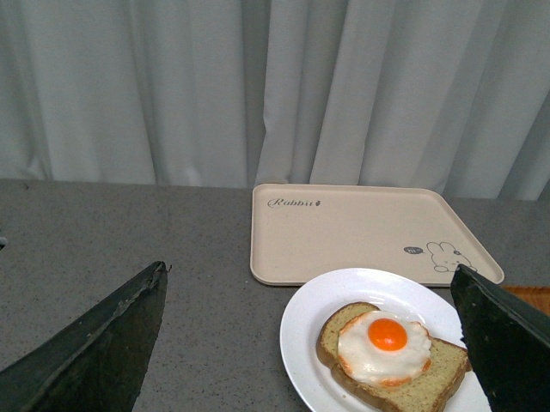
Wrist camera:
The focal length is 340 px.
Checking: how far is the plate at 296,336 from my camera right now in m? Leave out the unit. 0.375
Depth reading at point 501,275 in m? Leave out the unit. 0.516
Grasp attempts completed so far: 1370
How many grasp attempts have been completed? 1370 grasp attempts
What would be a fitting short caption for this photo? A slice of bread topped with a fried egg sits on a white plate in front of a beige rabbit-themed board.
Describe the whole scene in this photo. A white plate with an egg-topped slice of bread sits on a dark grey speckled surface, beside a beige board or tray printed with a rabbit and the word "Rabbit". Pale grey curtains hang behind. Two dark gripper fingers reach in from the lower left and right.
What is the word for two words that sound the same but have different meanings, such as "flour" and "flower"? Homophones
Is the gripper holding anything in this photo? No, the gripper's fingers are open with nothing held between them.
